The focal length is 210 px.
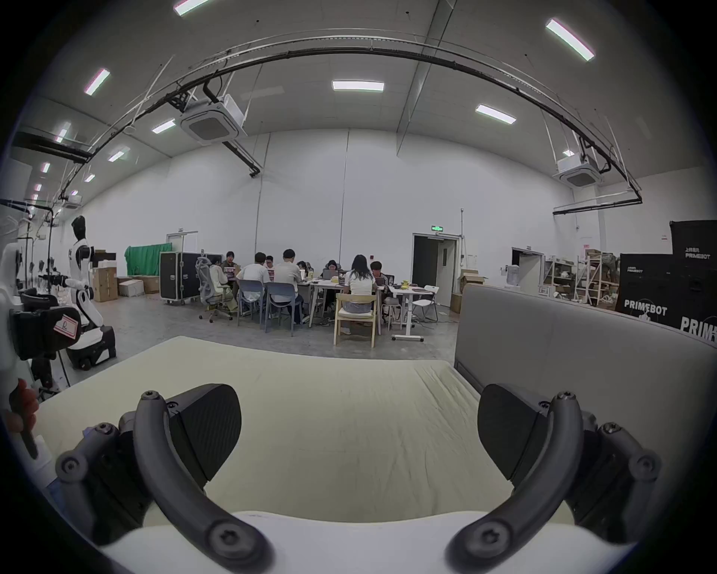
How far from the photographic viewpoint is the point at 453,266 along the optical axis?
245.48 inches

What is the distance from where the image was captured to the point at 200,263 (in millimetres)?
3103

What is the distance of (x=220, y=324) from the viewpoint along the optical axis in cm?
317.6

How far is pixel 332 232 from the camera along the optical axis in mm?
5902

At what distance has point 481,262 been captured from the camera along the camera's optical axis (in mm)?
6089

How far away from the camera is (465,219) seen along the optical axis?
595.0 cm

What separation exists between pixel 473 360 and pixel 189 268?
5999 mm

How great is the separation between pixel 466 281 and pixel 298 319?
4657 mm

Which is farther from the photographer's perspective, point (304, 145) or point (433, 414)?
point (304, 145)

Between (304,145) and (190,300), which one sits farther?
(304,145)

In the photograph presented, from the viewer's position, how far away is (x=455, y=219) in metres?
5.94

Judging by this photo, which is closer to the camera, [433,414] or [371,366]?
[433,414]

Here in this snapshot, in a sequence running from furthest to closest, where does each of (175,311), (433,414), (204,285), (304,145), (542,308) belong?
(304,145), (175,311), (204,285), (433,414), (542,308)

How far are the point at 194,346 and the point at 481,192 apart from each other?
7.88 meters

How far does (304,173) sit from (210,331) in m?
5.09

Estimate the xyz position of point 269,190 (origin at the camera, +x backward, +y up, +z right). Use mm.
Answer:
(-5749, 2978, -2711)

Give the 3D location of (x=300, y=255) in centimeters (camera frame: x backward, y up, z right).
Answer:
(-594.6, 91.3, -166.3)

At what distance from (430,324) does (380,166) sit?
4.74 m

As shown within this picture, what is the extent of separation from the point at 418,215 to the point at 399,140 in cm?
243.2

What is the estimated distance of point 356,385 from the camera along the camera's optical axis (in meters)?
0.97

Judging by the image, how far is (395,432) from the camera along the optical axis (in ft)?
2.10

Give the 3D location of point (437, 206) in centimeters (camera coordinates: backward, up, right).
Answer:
(-589.4, 246.2, 242.0)

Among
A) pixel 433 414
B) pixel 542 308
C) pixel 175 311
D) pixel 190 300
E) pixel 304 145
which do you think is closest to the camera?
pixel 542 308
